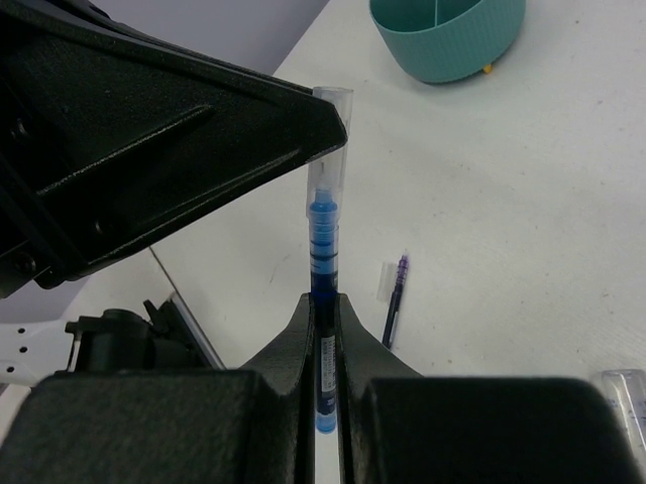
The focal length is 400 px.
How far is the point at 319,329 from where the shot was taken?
13.0 cm

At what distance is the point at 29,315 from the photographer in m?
0.649

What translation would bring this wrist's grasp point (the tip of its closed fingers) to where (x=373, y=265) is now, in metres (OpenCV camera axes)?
(0.047, 0.001, 0.272)

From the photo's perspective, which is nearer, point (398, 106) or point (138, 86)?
point (138, 86)

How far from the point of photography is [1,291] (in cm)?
10.0

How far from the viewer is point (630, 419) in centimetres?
27.4

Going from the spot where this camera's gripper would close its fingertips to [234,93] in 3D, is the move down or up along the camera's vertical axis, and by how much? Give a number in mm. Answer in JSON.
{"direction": "up", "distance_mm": 57}

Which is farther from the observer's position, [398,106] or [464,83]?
[398,106]

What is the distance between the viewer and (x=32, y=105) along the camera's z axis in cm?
9.3

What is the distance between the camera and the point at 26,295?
0.631 meters

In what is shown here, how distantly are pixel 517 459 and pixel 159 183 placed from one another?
10.3 cm

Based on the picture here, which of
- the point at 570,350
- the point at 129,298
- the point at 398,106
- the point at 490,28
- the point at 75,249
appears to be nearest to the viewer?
the point at 75,249

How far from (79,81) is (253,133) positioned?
0.138 ft

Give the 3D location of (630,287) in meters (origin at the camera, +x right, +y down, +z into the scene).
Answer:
(0.230, 0.031, 0.302)

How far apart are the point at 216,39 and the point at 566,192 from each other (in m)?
0.524

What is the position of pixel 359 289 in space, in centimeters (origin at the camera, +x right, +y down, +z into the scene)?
(3.0, 4.4, 42.1)

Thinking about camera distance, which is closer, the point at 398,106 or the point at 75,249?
the point at 75,249

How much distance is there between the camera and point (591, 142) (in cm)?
35.2

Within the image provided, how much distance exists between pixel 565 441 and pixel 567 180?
0.382 m

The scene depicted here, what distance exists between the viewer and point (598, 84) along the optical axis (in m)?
0.366

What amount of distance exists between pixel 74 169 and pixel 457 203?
355mm

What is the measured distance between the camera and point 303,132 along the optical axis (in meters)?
0.107

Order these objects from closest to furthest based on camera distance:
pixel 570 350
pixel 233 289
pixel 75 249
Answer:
pixel 75 249
pixel 570 350
pixel 233 289

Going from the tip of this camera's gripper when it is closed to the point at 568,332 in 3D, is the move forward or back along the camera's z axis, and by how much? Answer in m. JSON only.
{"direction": "forward", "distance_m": 0.163}

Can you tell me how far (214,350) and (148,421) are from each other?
1.627 feet

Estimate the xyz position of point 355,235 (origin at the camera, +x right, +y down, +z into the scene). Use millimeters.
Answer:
(28, -14, 446)

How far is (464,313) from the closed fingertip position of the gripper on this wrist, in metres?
0.245
